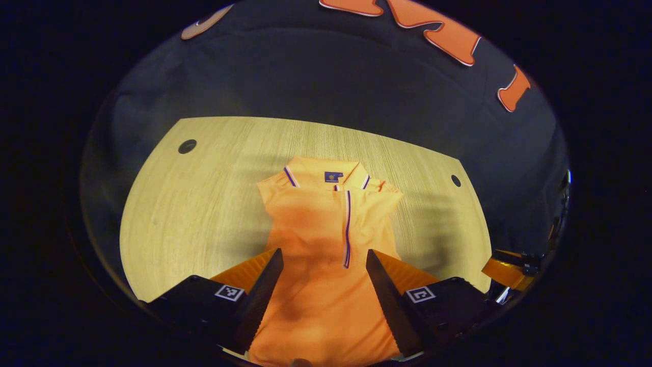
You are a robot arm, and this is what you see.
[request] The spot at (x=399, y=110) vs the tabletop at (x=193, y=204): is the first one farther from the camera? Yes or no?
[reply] Yes
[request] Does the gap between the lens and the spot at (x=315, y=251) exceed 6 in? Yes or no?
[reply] Yes
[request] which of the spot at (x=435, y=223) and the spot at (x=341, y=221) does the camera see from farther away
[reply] The spot at (x=435, y=223)
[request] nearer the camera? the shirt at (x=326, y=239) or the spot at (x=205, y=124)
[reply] The shirt at (x=326, y=239)
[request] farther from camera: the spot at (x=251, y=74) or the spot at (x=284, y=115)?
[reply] The spot at (x=284, y=115)
